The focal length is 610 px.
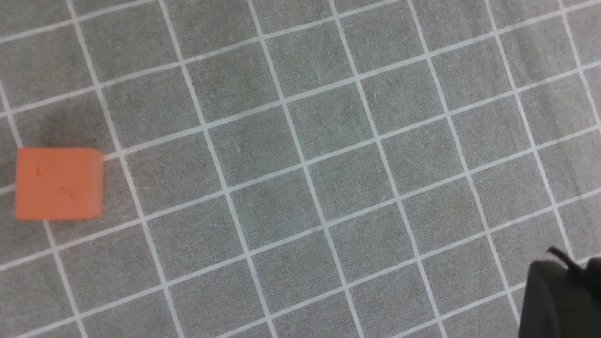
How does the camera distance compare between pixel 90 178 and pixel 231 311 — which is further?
pixel 231 311

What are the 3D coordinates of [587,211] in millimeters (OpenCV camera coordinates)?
(190, 28, 394)

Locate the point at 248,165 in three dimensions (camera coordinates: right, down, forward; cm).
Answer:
(-3.1, -0.2, 36.5)

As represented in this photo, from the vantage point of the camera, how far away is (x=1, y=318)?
34.6cm

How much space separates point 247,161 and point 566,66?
0.719ft

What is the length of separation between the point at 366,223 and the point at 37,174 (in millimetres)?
184

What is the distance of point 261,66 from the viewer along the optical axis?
364mm

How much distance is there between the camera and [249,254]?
0.364 meters

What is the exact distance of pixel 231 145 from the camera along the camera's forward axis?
1.196 feet

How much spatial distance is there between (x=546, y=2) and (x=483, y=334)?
0.221 m

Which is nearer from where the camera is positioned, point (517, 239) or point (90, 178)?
point (90, 178)

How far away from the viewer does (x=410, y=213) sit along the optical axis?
37.6cm

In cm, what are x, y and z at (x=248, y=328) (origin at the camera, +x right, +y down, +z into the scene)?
(-3.0, 9.3, 36.2)

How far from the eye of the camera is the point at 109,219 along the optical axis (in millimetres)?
354

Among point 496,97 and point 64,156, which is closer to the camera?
point 64,156

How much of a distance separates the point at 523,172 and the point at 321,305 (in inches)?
6.13

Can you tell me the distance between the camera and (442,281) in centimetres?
37.9

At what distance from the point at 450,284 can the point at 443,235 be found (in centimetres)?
3.1

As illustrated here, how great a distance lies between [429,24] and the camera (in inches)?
15.01

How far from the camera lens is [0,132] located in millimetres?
348

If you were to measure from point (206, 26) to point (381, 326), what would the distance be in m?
0.210
